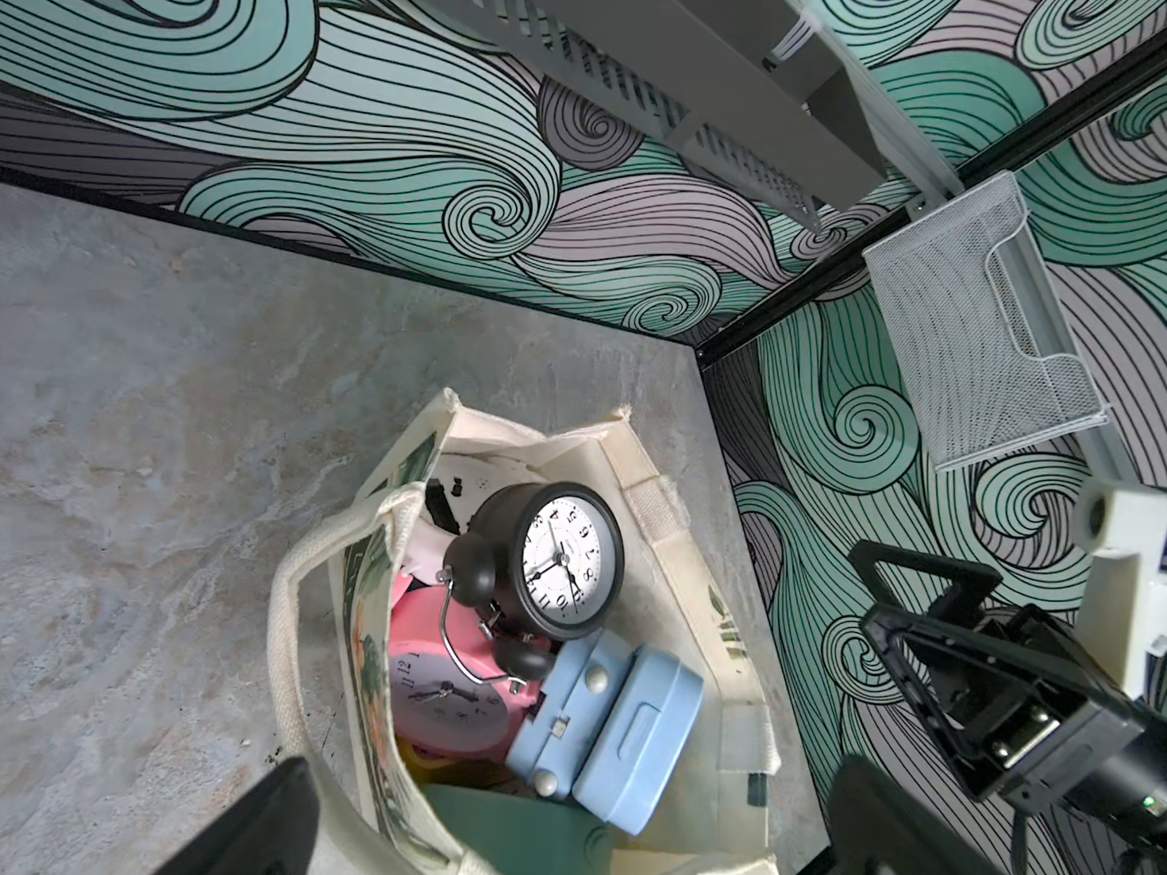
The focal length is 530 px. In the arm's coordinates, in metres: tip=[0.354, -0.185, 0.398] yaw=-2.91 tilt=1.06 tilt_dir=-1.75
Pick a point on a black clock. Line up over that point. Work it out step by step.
Black clock: at (569, 564)
Going straight down, the gripper lands at: (252, 757)
Offset right in the image ≈ 0.105 m
Offset up in the image ≈ 0.091 m
Image right, in the arm's axes = (cos(yaw), sin(yaw)) = (cos(-2.91), sin(-2.91)) = (-0.973, -0.230)
Image up, in the arm's axes = (-sin(yaw), cos(yaw)) = (0.230, -0.973)
Move = offset right × image right + offset up × image up = 0.105 × (-0.973, -0.230) + 0.091 × (0.230, -0.973) = (-0.081, -0.113) m
Goal = tip + move = (0.354, -0.185) + (-0.081, -0.113) = (0.273, -0.298) m
Distance to move = √((-0.081)² + (-0.113)²) = 0.139 m
Already lined up (within 0.02 m)? 0.139 ≥ 0.02, so no
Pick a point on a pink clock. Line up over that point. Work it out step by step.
Pink clock: at (432, 691)
Going straight down, the gripper lands at: (252, 757)
Offset right in the image ≈ 0.067 m
Offset up in the image ≈ 0.033 m
Image right, in the arm's axes = (cos(yaw), sin(yaw)) = (cos(-2.91), sin(-2.91)) = (-0.973, -0.230)
Image up, in the arm's axes = (-sin(yaw), cos(yaw)) = (0.230, -0.973)
Move = offset right × image right + offset up × image up = 0.067 × (-0.973, -0.230) + 0.033 × (0.230, -0.973) = (-0.058, -0.048) m
Goal = tip + move = (0.354, -0.185) + (-0.058, -0.048) = (0.296, -0.233) m
Distance to move = √((-0.058)² + (-0.048)²) = 0.075 m
Already lined up (within 0.02 m)? 0.075 ≥ 0.02, so no
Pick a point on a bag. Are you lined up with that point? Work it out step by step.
Bag: at (726, 730)
Going straight down, the gripper lands at: (252, 757)
Offset right in the image ≈ 0.242 m
Offset up in the image ≈ 0.015 m
Image right, in the arm's axes = (cos(yaw), sin(yaw)) = (cos(-2.91), sin(-2.91)) = (-0.973, -0.230)
Image up, in the arm's axes = (-sin(yaw), cos(yaw)) = (0.230, -0.973)
Move = offset right × image right + offset up × image up = 0.242 × (-0.973, -0.230) + 0.015 × (0.230, -0.973) = (-0.232, -0.070) m
Goal = tip + move = (0.354, -0.185) + (-0.232, -0.070) = (0.122, -0.255) m
Distance to move = √((-0.232)² + (-0.070)²) = 0.242 m
Lined up (within 0.02 m)? 0.242 ≥ 0.02, so no
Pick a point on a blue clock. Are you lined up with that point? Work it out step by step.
Blue clock: at (614, 726)
Going straight down, the gripper lands at: (252, 757)
Offset right in the image ≈ 0.138 m
Offset up in the image ≈ 0.015 m
Image right, in the arm's axes = (cos(yaw), sin(yaw)) = (cos(-2.91), sin(-2.91)) = (-0.973, -0.230)
Image up, in the arm's axes = (-sin(yaw), cos(yaw)) = (0.230, -0.973)
Move = offset right × image right + offset up × image up = 0.138 × (-0.973, -0.230) + 0.015 × (0.230, -0.973) = (-0.131, -0.046) m
Goal = tip + move = (0.354, -0.185) + (-0.131, -0.046) = (0.223, -0.231) m
Distance to move = √((-0.131)² + (-0.046)²) = 0.139 m
Lined up (within 0.02 m)? 0.139 ≥ 0.02, so no
